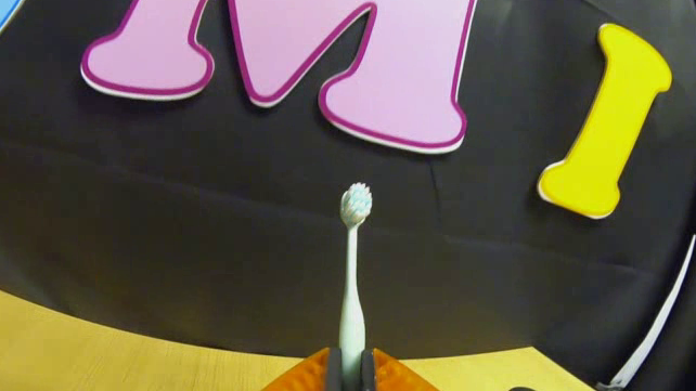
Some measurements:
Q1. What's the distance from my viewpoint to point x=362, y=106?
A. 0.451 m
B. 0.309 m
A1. B

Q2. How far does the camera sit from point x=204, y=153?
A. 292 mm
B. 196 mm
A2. A

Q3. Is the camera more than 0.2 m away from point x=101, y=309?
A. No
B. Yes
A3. B

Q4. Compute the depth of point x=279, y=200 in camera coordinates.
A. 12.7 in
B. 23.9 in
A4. A

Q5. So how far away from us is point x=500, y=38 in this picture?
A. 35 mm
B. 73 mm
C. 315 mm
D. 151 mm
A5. C

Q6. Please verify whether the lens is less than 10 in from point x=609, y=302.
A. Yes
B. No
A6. B

